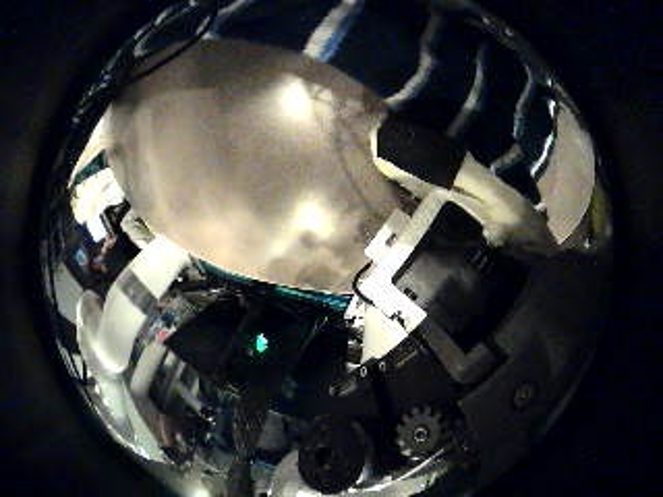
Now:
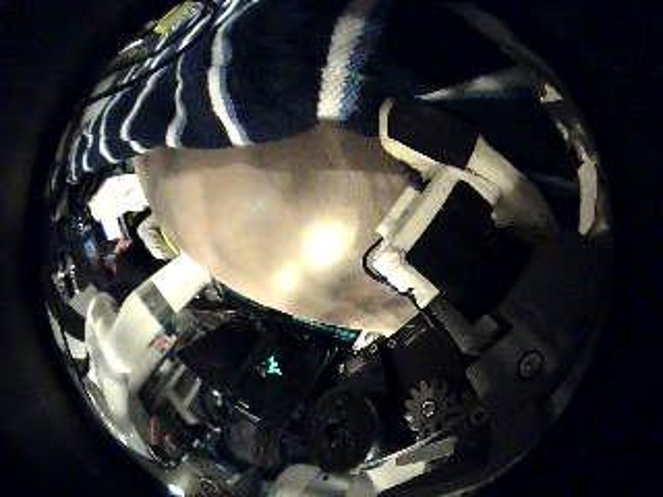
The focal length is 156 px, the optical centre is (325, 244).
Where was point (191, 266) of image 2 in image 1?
[170, 247]
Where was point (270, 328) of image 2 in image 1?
[253, 301]
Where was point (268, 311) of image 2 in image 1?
[250, 283]
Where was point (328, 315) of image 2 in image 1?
[304, 276]
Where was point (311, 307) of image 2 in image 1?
[284, 267]
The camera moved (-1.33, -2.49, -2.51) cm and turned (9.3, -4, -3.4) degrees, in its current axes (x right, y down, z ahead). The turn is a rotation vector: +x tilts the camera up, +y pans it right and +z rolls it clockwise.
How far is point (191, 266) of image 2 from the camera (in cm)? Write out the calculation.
Same point in image 1: (170, 247)
Lens distortion: too large to triangulate
Depth by eye ≈ 26.4 cm
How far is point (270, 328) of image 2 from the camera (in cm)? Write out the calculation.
Same point in image 1: (253, 301)
Lens distortion: too large to triangulate
Depth by eye ≈ 28.1 cm
